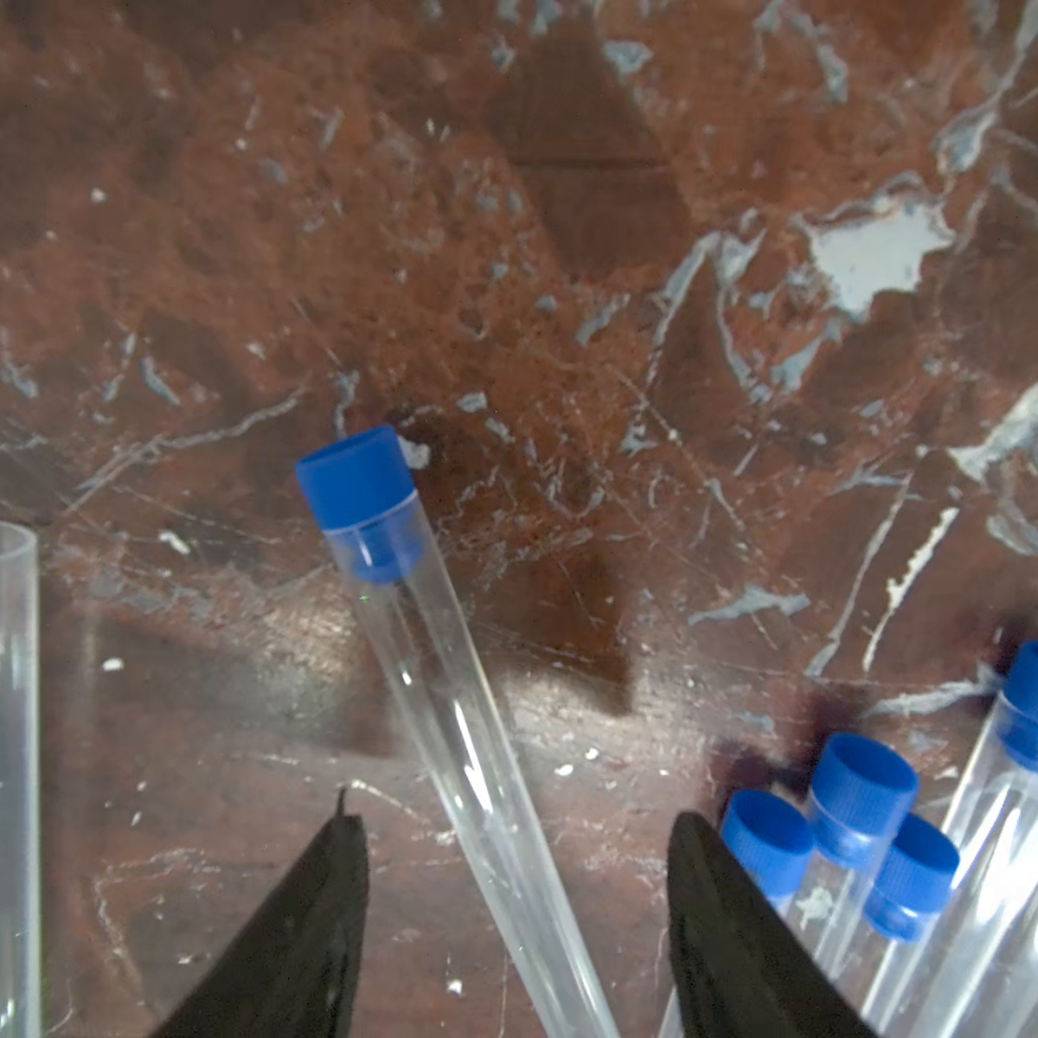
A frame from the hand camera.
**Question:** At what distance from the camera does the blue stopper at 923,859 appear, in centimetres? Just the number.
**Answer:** 11

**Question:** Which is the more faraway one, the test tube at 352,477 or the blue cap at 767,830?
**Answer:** blue cap

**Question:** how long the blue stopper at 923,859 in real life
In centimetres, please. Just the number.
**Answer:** 2

